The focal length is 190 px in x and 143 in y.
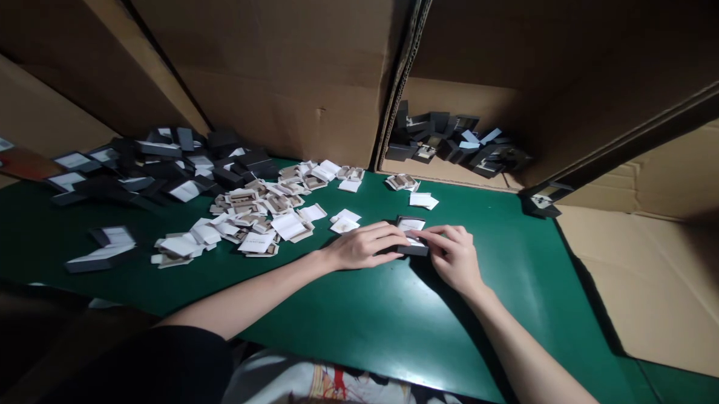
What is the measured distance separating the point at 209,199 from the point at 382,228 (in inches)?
14.45

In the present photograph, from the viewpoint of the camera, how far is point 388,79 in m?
0.278

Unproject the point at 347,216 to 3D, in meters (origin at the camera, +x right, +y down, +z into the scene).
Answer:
(-0.023, 0.037, 0.360)

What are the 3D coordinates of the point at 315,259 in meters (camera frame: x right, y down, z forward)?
(-0.065, 0.112, 0.273)

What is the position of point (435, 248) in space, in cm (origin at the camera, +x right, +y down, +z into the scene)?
(11.6, 9.5, 29.2)

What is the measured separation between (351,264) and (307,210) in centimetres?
16.2

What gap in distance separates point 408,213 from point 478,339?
26.0 centimetres

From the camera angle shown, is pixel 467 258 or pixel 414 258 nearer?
pixel 467 258

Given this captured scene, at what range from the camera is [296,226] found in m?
0.321

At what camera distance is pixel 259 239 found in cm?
29.1

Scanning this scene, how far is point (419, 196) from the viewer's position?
41.3 centimetres

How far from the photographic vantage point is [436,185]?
0.447 m

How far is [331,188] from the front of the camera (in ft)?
1.350

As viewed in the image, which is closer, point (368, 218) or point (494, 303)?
point (494, 303)

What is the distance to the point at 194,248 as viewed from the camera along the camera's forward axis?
0.886 ft

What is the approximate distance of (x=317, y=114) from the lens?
339 millimetres

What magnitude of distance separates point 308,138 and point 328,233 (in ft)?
0.844

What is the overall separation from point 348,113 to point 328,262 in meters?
0.320

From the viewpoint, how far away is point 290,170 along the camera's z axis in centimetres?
41.2

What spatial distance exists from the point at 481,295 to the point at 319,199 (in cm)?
32.5
